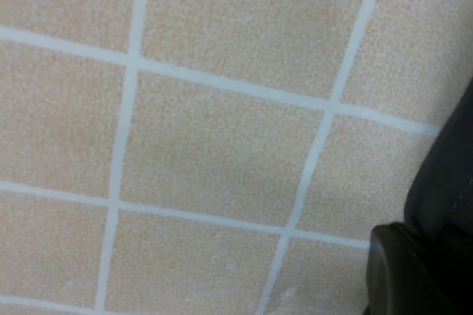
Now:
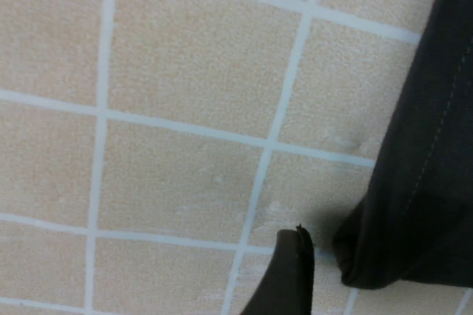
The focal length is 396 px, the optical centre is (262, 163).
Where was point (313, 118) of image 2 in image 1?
[333, 208]
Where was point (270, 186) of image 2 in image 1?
[286, 273]
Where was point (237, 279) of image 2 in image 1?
out of view
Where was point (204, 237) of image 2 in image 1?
out of view
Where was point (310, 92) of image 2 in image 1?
[330, 183]
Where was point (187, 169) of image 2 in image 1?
[199, 256]
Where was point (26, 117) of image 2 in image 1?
[36, 206]
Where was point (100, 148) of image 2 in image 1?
[110, 236]
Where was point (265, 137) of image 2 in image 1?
[282, 225]
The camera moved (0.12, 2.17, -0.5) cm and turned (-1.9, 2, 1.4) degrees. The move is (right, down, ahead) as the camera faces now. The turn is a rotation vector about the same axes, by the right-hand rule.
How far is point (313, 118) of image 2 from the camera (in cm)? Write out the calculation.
Match in image 1: (333, 208)
Lens distortion: small
With the camera's turn undone = (333, 208) rotated by (1.9, -2, -1.4) degrees = (320, 193)
Disparity in y = 193 - 118 = 75 px
Pixels from centre = 193 - 163 = 30 px
Depth = (focal length * move down - pixels from centre * move ahead) / disparity = (396 * 2.17 - 30 * (-0.5)) / 75 = (859.32 - (-15)) / 75 = 874.32 / 75 = 11.7 cm
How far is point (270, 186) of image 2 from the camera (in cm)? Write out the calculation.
Match in image 1: (286, 273)
Lens distortion: small
With the camera's turn undone = (286, 273) rotated by (1.9, -2, -1.4) degrees = (274, 258)
Disparity in y = 258 - 186 = 72 px
Pixels from centre = 258 - 163 = 95 px
Depth = (focal length * move down - pixels from centre * move ahead) / disparity = (396 * 2.17 - 95 * (-0.5)) / 72 = (859.32 - (-47.5)) / 72 = 906.82 / 72 = 12.6 cm
